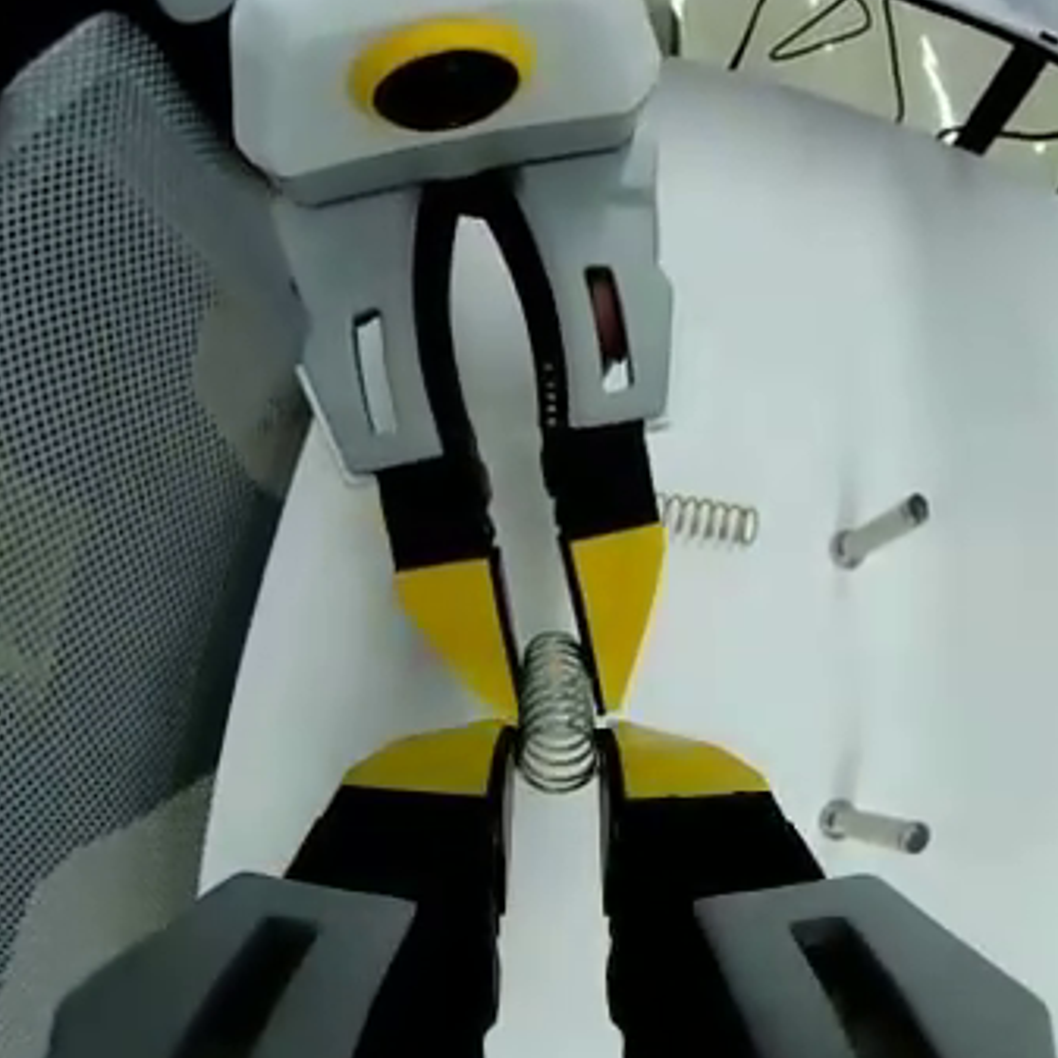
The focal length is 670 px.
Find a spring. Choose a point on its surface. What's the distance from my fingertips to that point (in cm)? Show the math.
Where the fingertips would meet: pixel (562, 744), depth ≈ 12.5 cm
Spring: pixel (554, 701), depth ≈ 12.9 cm
Forward = object depth - fingertip depth = 12.9 - 12.5 = 0.4 cm
Right of the fingertips ≈ -0.2 cm
Down from the fingertips ≈ -0.8 cm
Total distance = √(forward² + right² + down²) = √(0.4² + (-0.2)² + (-0.8)²) = 0.9 cm
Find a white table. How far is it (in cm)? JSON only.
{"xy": [1050, 400], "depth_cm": 30.6}
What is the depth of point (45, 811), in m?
0.160
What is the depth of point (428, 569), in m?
0.141
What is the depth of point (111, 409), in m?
0.200
